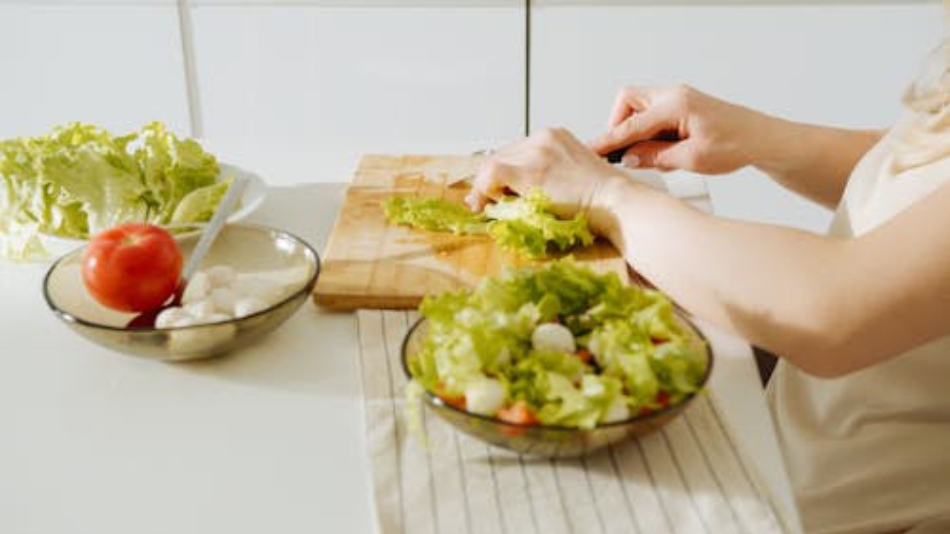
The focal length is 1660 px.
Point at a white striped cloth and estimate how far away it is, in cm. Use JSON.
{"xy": [544, 485], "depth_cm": 114.0}
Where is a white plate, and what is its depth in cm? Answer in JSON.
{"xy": [240, 213], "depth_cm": 150.5}
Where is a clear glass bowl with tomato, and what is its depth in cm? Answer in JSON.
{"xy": [196, 337], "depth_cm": 125.9}
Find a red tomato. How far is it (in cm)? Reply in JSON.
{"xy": [132, 267], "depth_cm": 128.1}
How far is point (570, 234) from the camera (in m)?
1.463
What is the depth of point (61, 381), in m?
1.279
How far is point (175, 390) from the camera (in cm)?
126.3
